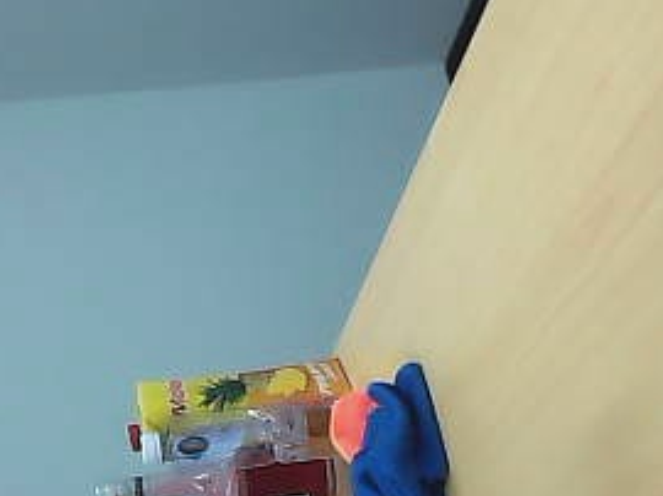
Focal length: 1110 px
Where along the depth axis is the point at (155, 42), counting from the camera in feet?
approximately 8.5 feet

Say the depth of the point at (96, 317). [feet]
approximately 7.9 feet

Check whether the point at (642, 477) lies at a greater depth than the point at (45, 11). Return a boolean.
false

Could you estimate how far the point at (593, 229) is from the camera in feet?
approximately 2.1 feet

